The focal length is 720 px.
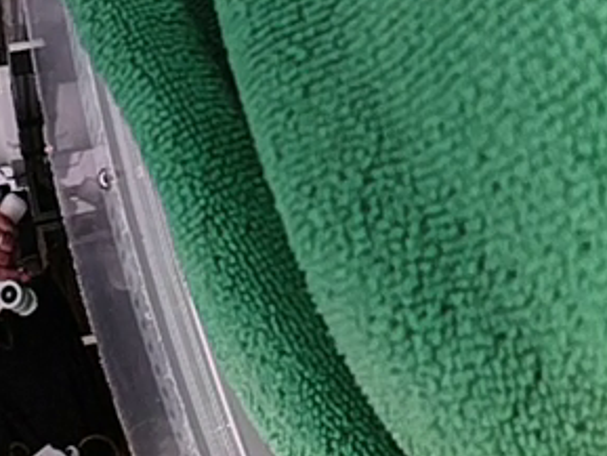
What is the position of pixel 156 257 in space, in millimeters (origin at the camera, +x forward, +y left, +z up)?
(263, 55, -11)

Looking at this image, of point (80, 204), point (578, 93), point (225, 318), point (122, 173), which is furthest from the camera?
point (80, 204)

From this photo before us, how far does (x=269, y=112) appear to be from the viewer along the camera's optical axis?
77mm

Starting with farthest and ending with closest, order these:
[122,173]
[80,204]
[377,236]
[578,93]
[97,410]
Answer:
1. [97,410]
2. [80,204]
3. [122,173]
4. [377,236]
5. [578,93]

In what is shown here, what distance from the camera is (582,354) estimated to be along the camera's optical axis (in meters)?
0.05

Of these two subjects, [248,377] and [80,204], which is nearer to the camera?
[248,377]

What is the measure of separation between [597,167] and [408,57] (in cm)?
2.2

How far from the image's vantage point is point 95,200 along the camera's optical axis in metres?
0.39

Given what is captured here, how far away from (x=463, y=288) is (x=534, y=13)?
0.03 metres

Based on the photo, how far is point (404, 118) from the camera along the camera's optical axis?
0.06 m

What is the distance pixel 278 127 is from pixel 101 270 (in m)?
0.39

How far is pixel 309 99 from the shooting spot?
7.2 centimetres

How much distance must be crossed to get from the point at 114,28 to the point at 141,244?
20.0cm

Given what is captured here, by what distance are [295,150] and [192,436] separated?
0.25 m

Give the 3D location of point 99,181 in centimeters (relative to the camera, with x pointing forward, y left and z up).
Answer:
(35.5, 10.4, 2.2)

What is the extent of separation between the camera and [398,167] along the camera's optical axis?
0.210ft

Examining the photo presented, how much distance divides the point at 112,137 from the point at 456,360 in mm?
257

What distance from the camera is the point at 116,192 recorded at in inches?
12.01

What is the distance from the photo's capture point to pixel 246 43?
7.9 centimetres

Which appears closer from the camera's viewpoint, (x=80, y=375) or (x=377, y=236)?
(x=377, y=236)

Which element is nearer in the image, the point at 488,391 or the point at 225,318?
the point at 488,391

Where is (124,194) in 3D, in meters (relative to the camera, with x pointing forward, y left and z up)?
(0.292, 0.074, 0.013)

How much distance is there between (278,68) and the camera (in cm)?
7.5
